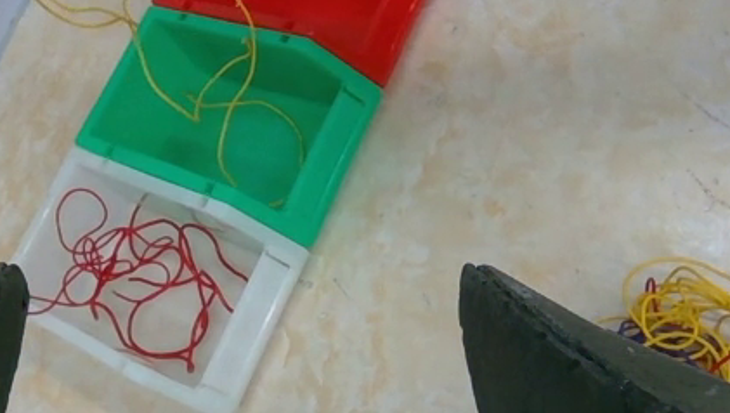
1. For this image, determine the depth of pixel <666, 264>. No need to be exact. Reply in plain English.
Seen from the camera, pixel <666, 264> lies at a depth of 46cm.
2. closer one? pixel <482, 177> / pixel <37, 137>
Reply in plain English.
Between pixel <482, 177> and pixel <37, 137>, the one more in the foreground is pixel <482, 177>.
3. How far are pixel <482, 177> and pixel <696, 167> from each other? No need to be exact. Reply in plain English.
The distance from pixel <482, 177> to pixel <696, 167> is 12cm.
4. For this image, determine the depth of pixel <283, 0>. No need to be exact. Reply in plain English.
Relative to the camera, pixel <283, 0> sits at a depth of 61cm.
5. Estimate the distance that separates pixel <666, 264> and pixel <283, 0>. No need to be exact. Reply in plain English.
A straight line from pixel <666, 264> to pixel <283, 0> would be 34cm long.
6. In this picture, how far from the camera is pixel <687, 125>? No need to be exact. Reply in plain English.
The estimated depth of pixel <687, 125> from the camera is 48cm.
